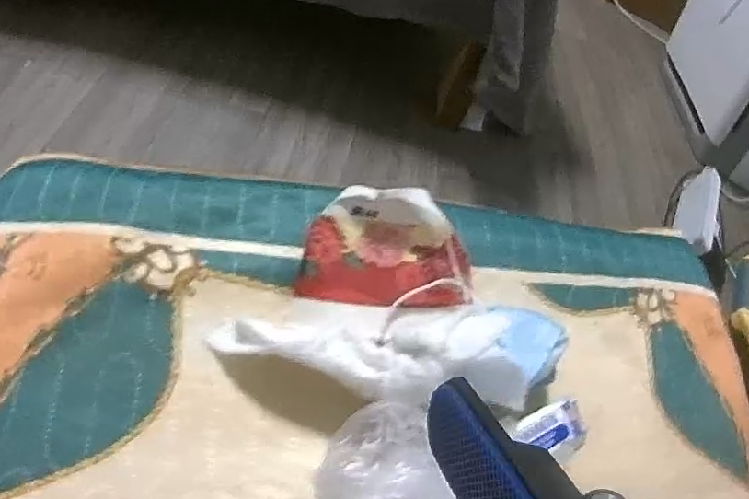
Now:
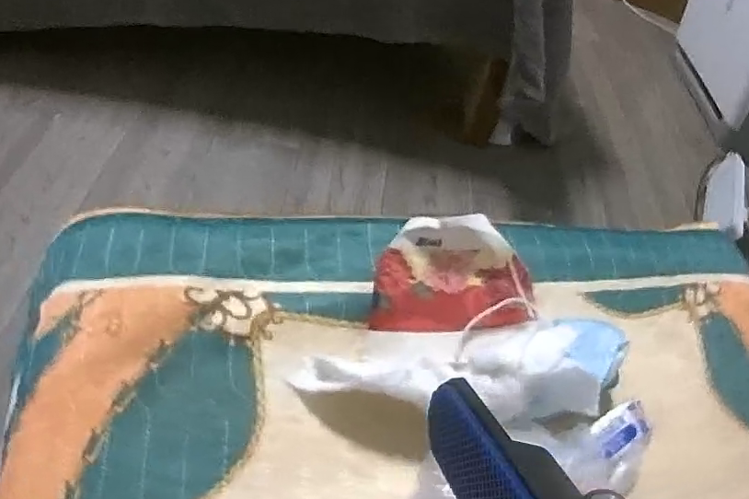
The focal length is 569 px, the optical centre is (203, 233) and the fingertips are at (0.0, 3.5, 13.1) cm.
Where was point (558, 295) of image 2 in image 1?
[502, 283]
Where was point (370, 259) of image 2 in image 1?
[304, 224]
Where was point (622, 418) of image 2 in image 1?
[554, 417]
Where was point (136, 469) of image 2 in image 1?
[45, 414]
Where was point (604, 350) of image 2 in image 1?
[540, 344]
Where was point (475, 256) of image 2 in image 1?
[412, 231]
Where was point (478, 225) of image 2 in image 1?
[418, 199]
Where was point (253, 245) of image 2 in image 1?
[187, 200]
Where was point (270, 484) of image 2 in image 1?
[176, 443]
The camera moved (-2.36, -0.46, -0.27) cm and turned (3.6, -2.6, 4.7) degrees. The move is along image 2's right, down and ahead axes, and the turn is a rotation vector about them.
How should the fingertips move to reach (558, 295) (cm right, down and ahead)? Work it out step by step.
Match in image 1: (502, 283)
Lens distortion: too large to triangulate
Depth by eye: about 29.1 cm
Right of the camera: about 21.2 cm
Down from the camera: about 3.7 cm
From the fingertips = (right, down, depth) - fingertips = (21.2, 3.7, 29.1) - (0.0, 3.5, 13.1) = (21.2, 0.2, 16.0) cm
Is that point where the fingertips would close? no
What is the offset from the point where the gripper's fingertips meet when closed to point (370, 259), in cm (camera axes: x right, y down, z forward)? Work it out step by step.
Match in image 1: (304, 224)
Lens distortion: too large to triangulate
Depth by eye: about 31.2 cm
Right of the camera: about 9.4 cm
Down from the camera: about 1.4 cm
From the fingertips = (right, down, depth) - fingertips = (9.4, 1.4, 31.2) - (0.0, 3.5, 13.1) = (9.4, -2.1, 18.1) cm
Is that point where the fingertips would close? no
